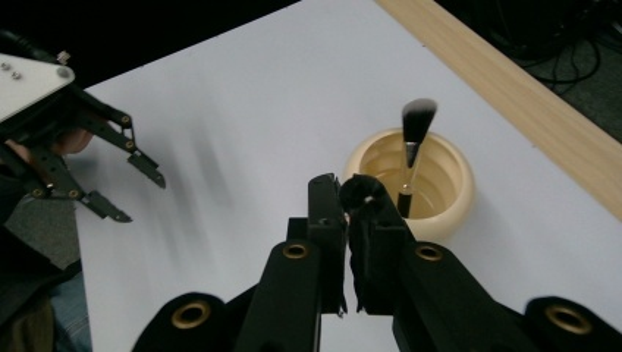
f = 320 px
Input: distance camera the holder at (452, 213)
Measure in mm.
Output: 230 millimetres
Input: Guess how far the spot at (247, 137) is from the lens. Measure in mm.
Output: 410 millimetres
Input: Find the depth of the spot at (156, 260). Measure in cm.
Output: 34.3 centimetres
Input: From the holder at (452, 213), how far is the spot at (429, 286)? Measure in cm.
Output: 18.6 centimetres
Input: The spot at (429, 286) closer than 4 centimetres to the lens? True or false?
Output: false
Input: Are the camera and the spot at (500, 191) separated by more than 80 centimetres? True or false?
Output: false
